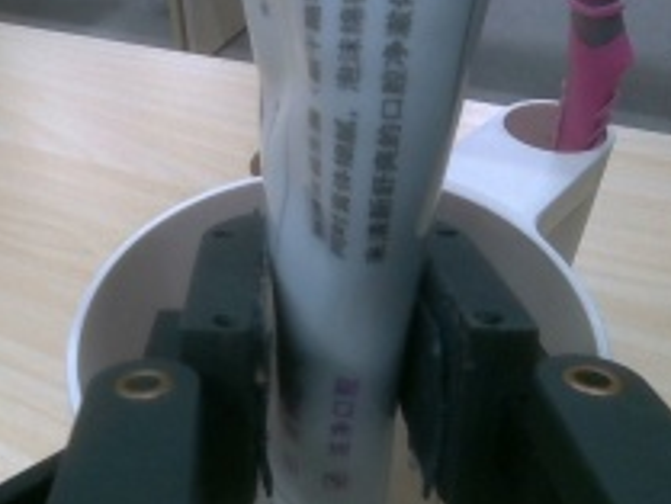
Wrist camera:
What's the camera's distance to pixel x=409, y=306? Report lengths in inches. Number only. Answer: 3.2
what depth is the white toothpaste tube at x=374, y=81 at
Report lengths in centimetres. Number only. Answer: 6.3
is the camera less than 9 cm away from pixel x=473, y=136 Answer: nope
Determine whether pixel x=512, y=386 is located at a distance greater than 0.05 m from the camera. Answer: yep
